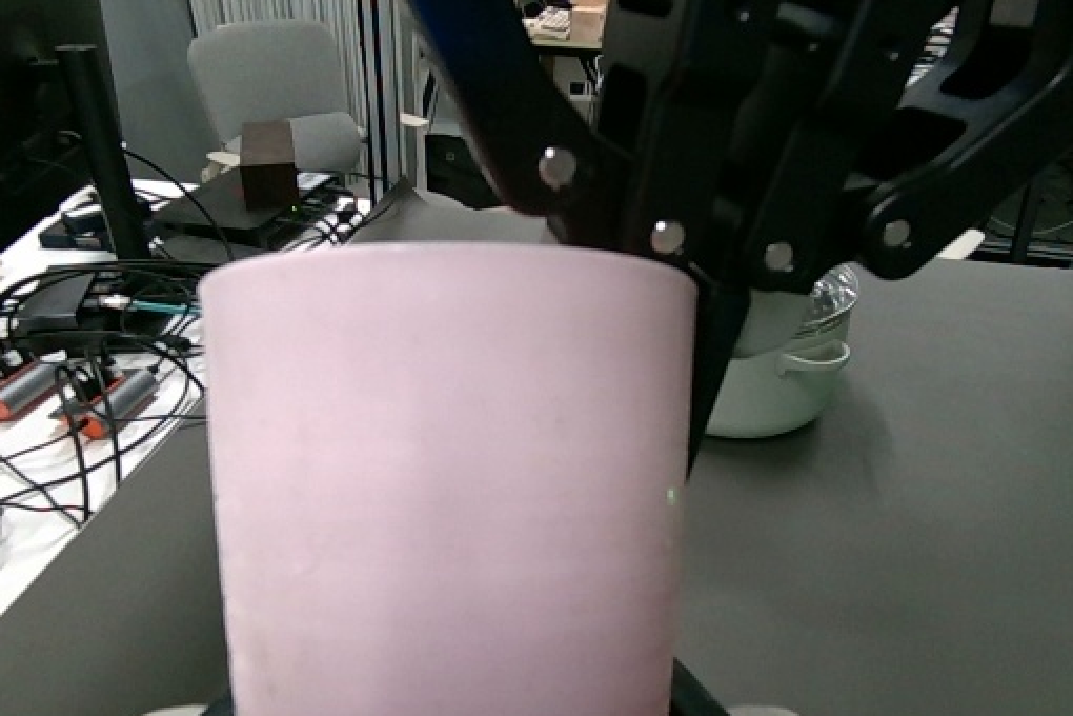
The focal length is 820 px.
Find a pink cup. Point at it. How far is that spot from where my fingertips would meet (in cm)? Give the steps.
Where the fingertips would meet: at (477, 688), depth ~ 16.4 cm
Pink cup: at (449, 422), depth ~ 11.8 cm
Forward = object depth - fingertip depth = 11.8 - 16.4 = -4.6 cm
Right of the fingertips ~ -0.1 cm
Down from the fingertips ~ -5.6 cm
Straight-line distance = sqrt(forward**2 + right**2 + down**2) = sqrt((-4.6)**2 + (-0.1)**2 + (-5.6)**2) = 7.2 cm
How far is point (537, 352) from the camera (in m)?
0.121
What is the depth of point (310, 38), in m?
2.226
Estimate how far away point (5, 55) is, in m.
0.841
